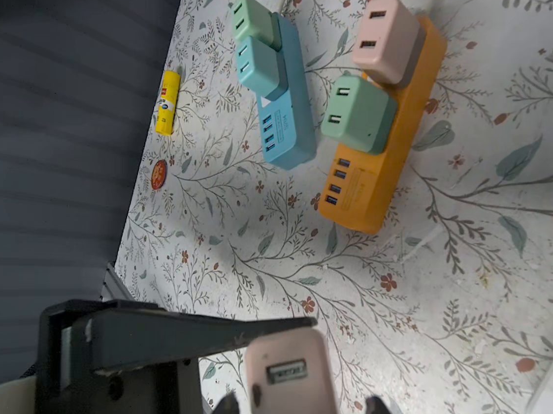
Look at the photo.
After exchanging the two side halves of this picture, would the right half contain the green plug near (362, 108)?

no

Sliding the green plug straight sideways out of the frame, which way is the shorter trip, right or left?

right

